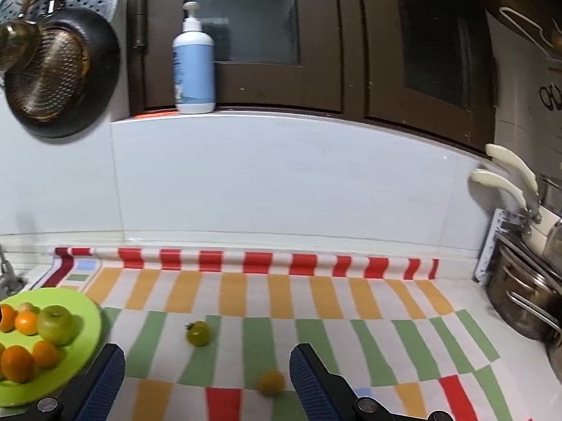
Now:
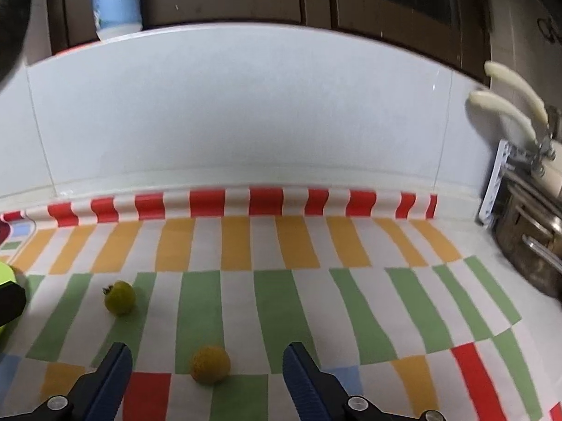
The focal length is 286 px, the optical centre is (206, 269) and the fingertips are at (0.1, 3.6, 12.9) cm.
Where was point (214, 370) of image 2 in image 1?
[274, 387]
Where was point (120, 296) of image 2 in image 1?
[202, 332]
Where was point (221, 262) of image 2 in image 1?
[270, 311]
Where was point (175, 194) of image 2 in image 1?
[232, 254]
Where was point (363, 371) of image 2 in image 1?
[373, 391]
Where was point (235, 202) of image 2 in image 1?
[279, 264]
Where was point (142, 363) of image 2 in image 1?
[218, 381]
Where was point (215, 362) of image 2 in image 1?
[275, 382]
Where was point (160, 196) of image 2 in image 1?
[220, 254]
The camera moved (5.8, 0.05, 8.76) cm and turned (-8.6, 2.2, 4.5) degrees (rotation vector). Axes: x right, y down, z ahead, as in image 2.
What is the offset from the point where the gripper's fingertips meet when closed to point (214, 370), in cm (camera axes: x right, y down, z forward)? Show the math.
Same point in image 1: (274, 387)
Lens distortion: too large to triangulate
Estimated depth ≈ 17.9 cm
Right of the camera ≈ 0.5 cm
Down from the camera ≈ 6.6 cm
From the fingertips = (right, down, depth) − fingertips = (0.5, 6.6, 17.9) − (0.1, 3.6, 12.9) = (0.4, 3.0, 5.0) cm
Would closing now pinch that exact spot? no
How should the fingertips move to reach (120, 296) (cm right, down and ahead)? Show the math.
Same point in image 1: (202, 332)
Lens distortion: small
Corrected for the turn = (202, 332) rotated by (8.6, -2.2, -4.5) degrees = (194, 289)
Disparity in x = 194 − 120 = 74 px
Pixels from centre = 194 − 206 = -12 px
Depth = (focal length × move right − pixels from centre × move ahead) ÷ disparity = (286 × 5.8 − (-12) × 8.76) ÷ 74 = (1658.8 − (-105.12)) ÷ 74 = 1763.92 ÷ 74 = 23.8 cm
Right of the camera ≈ -7.4 cm
Down from the camera ≈ 2.3 cm
From the fingertips = (right, down, depth) − fingertips = (-7.4, 2.3, 23.8) − (0.1, 3.6, 12.9) = (-7.5, -1.3, 10.9) cm
Would closing now pinch that exact spot? no
